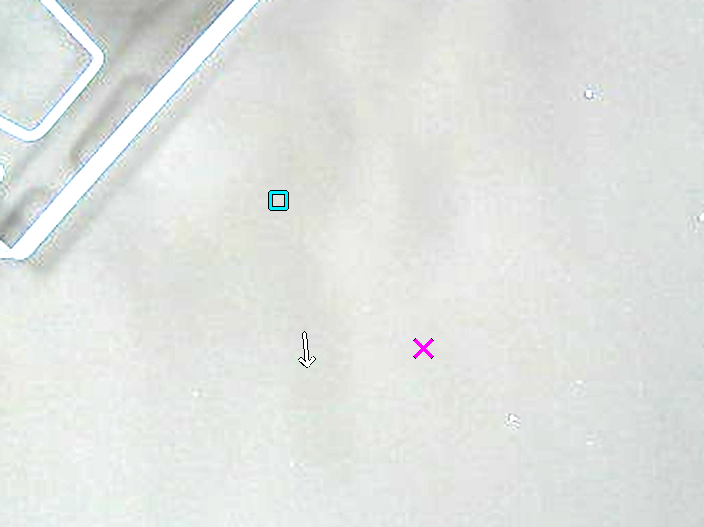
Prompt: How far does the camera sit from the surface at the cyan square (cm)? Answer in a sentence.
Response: From the viewpoint of this photo, the surface at the cyan square is 39.0 centimetres away.

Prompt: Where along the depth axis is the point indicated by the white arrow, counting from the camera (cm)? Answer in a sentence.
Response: The point indicated by the white arrow has a depth from the camera of 38.6 centimetres.

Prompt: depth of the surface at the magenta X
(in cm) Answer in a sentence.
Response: Looking through the camera, the surface at the magenta X is about 38.1 centimetres away.

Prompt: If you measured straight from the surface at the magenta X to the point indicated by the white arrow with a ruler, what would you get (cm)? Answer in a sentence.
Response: Taking depth into account, the surface at the magenta X and the point indicated by the white arrow are 4.6 centimetres apart.

